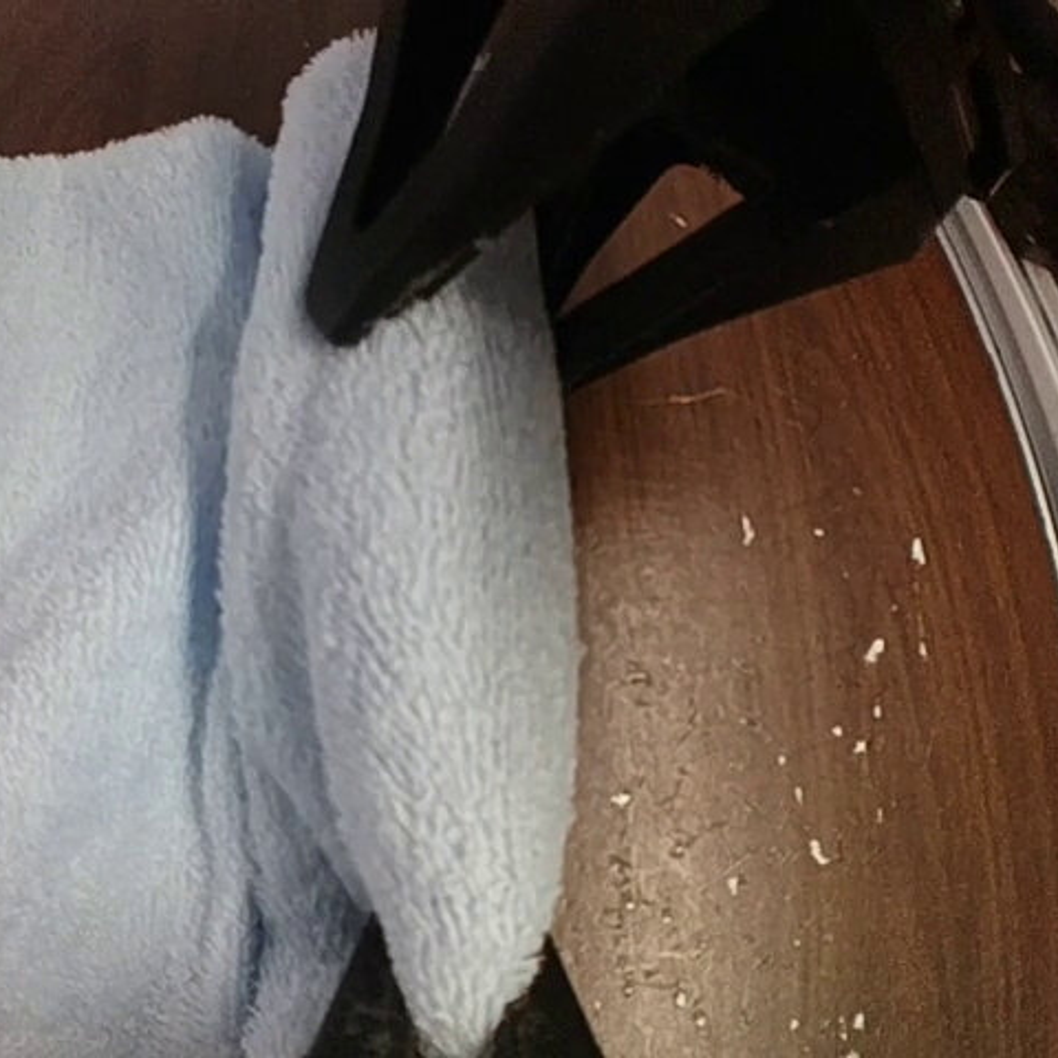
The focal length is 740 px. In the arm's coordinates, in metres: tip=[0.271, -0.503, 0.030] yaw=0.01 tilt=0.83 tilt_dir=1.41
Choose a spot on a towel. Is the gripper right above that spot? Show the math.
Towel: at (153, 651)
Spot straight below the gripper: (457, 935)
Error right in the picture ≈ -0.046 m
Error up in the picture ≈ 0.038 m
Picture right, in the arm's axes = (cos(yaw), sin(yaw)) = (cos(0.01), sin(0.01)) = (1.000, 0.010)
Picture up, in the arm's axes = (-sin(yaw), cos(yaw)) = (-0.010, 1.000)
Move = error right * picture right + error up * picture up = -0.046 * (1.000, 0.010) + 0.038 * (-0.010, 1.000) = (-0.046, 0.038) m
Goal = tip + move = (0.271, -0.503) + (-0.046, 0.038) = (0.225, -0.465) m
Length of the move = sqrt((-0.046)^2 + 0.038^2) = 0.060 m
Lined up (within 0.02 m)? 0.060 >= 0.02, so no
